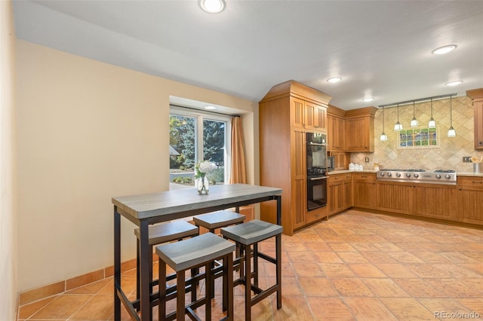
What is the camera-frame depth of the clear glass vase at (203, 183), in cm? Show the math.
Edge pixels: (204, 174), (204, 194)
Actual span across the line of sight ≈ 16.6 cm
Apparent span = 194 - 174 = 20 px
Focal length ≈ 220 px
Distance = focal length * actual span / apparent span = 220 * 16.6 / 20 = 182.6 cm
